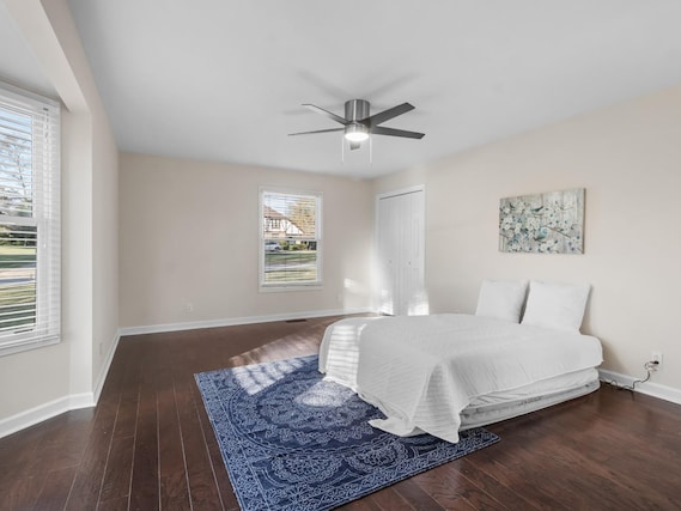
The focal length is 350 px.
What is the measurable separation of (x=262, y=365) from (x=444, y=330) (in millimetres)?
1859

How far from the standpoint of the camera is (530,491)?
1.79 meters

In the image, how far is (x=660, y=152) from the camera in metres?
2.97

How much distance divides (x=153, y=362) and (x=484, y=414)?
328 centimetres

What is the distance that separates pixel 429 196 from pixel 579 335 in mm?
2848

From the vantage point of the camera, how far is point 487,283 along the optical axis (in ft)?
13.5

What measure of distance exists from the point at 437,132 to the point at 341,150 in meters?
1.30

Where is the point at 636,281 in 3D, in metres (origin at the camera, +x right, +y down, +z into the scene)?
(2.61, 0.23, 3.10)

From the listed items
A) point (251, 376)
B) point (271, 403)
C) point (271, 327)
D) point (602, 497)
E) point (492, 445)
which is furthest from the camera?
point (271, 327)

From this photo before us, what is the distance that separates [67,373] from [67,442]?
2.02 feet

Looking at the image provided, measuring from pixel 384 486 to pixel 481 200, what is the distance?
12.0 ft

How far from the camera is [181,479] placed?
6.08 ft

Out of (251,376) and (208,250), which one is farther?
(208,250)

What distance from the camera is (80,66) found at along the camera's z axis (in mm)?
2333

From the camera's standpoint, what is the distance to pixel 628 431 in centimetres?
239

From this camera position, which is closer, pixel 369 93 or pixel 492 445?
pixel 492 445

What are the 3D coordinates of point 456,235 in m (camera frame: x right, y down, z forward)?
(1.61, -0.28, 4.88)

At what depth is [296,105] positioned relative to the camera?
10.8ft

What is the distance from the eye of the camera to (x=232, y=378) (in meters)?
3.28

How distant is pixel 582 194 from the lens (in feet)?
11.3

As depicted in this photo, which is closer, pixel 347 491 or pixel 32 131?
pixel 347 491

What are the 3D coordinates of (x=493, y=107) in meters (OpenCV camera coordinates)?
(1.44, -1.40, 3.32)

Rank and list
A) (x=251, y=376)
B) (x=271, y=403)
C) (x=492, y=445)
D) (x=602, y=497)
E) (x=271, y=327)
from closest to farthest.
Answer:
(x=602, y=497) → (x=492, y=445) → (x=271, y=403) → (x=251, y=376) → (x=271, y=327)
